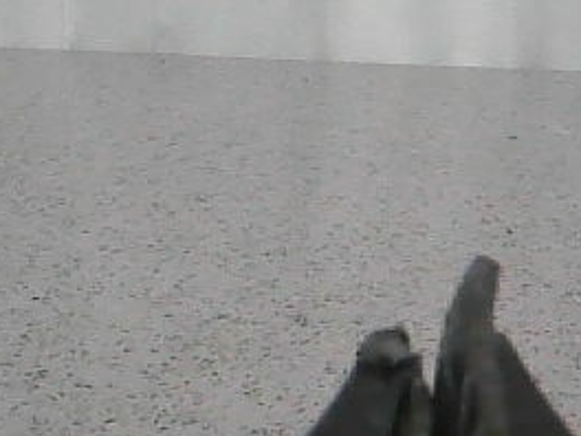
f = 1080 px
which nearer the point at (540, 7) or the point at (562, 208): The point at (562, 208).
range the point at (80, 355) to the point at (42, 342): 0.017 m.
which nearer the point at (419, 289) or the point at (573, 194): The point at (419, 289).
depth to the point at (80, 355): 0.370 m.
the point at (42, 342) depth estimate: 0.378 m.
